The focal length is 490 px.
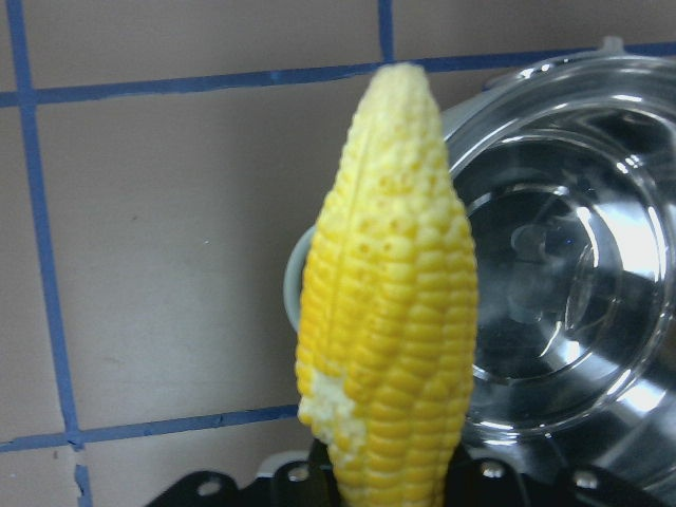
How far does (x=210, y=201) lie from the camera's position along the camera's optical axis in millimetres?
344

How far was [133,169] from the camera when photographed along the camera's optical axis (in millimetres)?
337

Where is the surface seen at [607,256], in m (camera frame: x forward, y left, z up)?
(0.339, -0.180, -0.003)

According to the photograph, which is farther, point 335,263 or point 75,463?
point 75,463

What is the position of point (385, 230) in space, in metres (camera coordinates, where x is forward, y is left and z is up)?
(0.103, -0.008, 0.005)

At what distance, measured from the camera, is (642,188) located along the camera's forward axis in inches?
12.40

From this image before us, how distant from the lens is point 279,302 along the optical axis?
0.356 metres

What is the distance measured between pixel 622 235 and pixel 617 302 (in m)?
0.047

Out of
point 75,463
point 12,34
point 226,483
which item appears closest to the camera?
point 226,483

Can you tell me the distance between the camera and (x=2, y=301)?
34.1 cm

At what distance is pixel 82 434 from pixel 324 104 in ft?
0.962

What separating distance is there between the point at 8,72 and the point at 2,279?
13.9 cm

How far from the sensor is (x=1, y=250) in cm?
33.6

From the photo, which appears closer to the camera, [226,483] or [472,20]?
[226,483]

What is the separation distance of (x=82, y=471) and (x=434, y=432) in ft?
1.135

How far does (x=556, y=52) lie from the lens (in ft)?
1.153

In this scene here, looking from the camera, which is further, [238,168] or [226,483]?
[238,168]

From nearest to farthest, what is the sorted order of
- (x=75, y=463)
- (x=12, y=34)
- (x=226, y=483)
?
(x=226, y=483) < (x=12, y=34) < (x=75, y=463)

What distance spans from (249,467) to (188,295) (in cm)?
13.7

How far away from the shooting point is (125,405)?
1.167 feet

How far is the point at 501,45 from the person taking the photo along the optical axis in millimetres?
348

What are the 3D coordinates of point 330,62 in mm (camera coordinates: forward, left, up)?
(339, 11, 130)

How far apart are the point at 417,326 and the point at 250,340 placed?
0.269 metres
